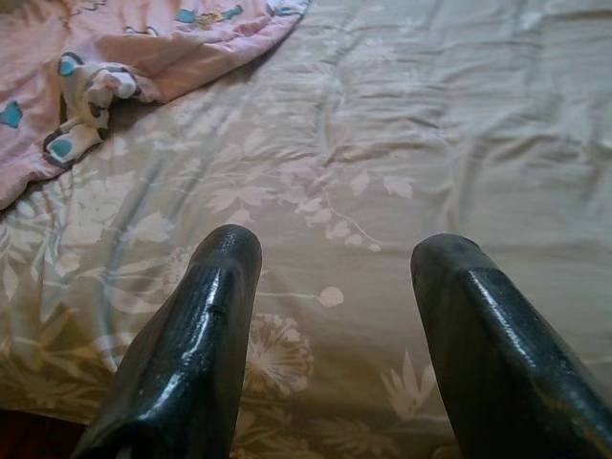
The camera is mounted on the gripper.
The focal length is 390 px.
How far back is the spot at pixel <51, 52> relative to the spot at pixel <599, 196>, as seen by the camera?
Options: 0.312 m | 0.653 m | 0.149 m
0.312 m
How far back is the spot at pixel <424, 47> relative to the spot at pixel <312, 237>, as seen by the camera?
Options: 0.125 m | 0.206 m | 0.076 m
0.206 m
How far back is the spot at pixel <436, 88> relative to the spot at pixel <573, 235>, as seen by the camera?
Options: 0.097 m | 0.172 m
0.172 m
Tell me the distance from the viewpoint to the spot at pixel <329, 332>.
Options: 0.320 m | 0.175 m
0.320 m
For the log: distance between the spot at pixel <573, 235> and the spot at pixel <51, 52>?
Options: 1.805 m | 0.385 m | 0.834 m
0.834 m
